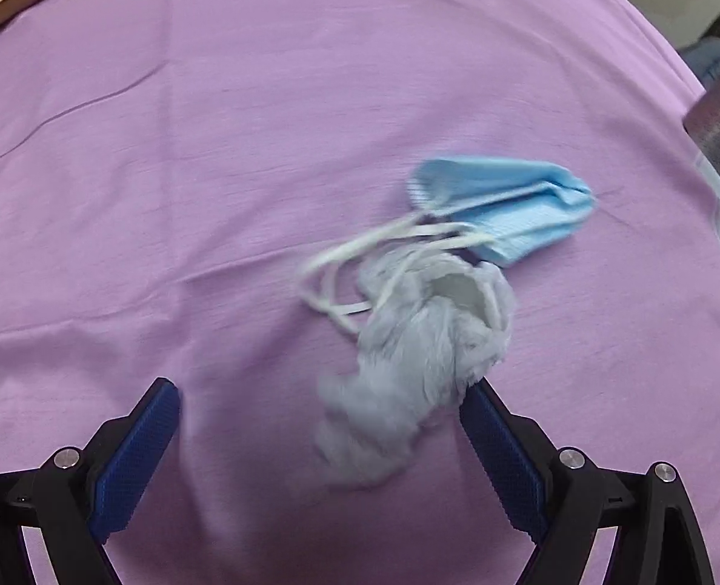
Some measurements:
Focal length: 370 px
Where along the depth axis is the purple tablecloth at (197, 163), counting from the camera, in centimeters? 14.3 cm
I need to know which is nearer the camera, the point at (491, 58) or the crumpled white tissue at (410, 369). the crumpled white tissue at (410, 369)
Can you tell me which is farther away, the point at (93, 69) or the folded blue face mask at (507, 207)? the point at (93, 69)
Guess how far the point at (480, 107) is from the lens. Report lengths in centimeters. 17.1 cm
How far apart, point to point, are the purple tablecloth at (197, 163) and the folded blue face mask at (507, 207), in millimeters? 128 mm
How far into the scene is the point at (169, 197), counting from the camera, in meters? 0.137 m
